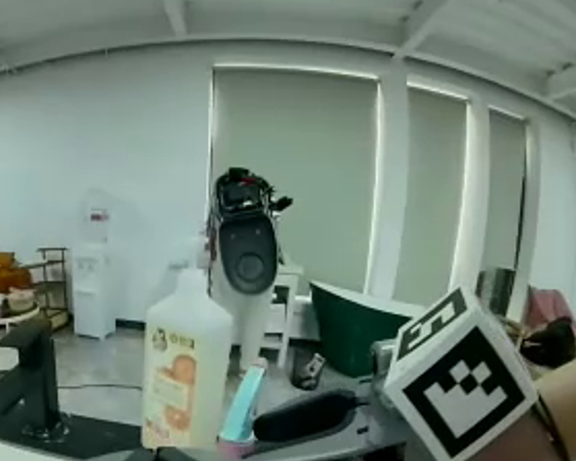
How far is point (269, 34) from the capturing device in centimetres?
269.5

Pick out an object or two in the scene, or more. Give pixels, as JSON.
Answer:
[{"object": "bottle", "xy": [240, 400]}]

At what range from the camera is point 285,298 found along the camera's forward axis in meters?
2.488

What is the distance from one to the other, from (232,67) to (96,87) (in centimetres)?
131.0

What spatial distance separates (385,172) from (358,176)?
254 millimetres

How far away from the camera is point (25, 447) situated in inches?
10.91

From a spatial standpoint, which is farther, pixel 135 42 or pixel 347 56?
pixel 347 56

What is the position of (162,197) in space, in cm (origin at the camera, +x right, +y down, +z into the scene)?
(-110.9, -33.7, 272.9)

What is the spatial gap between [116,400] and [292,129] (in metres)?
2.730

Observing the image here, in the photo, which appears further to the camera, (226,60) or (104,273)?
(226,60)

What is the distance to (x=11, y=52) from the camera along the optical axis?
87.04 inches

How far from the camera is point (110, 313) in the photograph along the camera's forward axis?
7.955ft

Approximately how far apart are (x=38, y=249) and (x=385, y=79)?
3829 mm

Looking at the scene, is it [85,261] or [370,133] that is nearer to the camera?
[85,261]

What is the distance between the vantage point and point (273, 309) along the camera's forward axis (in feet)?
7.975

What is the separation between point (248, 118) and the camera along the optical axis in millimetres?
2976

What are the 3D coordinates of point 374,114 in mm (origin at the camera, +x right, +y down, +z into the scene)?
(871, -1110, 3255)

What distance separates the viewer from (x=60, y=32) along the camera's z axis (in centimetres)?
231.4
